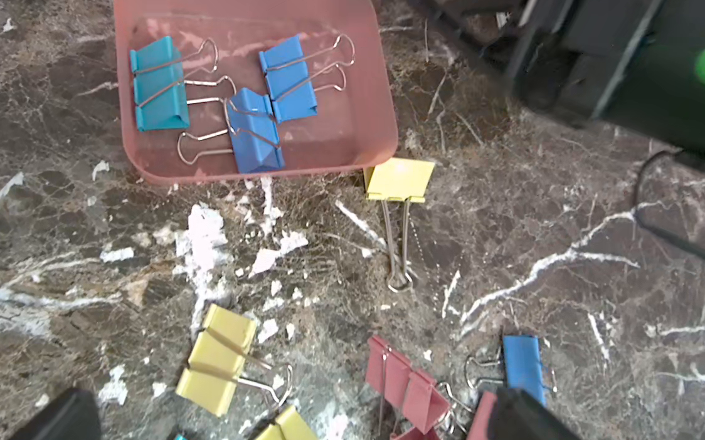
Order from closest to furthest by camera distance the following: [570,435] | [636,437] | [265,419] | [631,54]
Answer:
[570,435] → [631,54] → [265,419] → [636,437]

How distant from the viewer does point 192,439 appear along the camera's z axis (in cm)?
25.3

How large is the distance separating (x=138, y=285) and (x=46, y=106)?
0.386ft

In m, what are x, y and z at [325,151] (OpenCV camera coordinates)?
(-0.023, -0.050, 0.319)

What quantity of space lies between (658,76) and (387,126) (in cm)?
16.3

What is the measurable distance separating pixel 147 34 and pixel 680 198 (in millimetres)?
568

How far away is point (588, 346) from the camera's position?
1.368 feet

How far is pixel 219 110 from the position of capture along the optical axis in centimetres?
28.2

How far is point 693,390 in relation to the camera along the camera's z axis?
475mm

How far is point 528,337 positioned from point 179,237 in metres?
0.282

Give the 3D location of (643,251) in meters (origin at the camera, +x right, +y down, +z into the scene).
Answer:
(0.287, 0.025, 0.476)

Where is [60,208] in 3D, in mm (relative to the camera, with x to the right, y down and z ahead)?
(-173, -6, 229)

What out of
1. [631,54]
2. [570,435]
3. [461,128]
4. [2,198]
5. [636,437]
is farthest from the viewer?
[636,437]

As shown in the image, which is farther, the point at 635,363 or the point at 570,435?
the point at 635,363

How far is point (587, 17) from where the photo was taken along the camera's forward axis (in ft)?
0.513

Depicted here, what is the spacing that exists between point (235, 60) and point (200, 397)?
0.211 meters

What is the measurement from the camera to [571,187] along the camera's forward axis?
442mm

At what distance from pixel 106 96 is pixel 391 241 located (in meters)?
0.222

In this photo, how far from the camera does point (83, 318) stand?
23.0 centimetres

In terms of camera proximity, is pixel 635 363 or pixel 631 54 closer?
pixel 631 54

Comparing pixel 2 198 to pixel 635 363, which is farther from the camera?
pixel 635 363

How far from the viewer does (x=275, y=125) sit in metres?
0.290

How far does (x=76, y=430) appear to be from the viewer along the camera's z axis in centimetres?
8.2
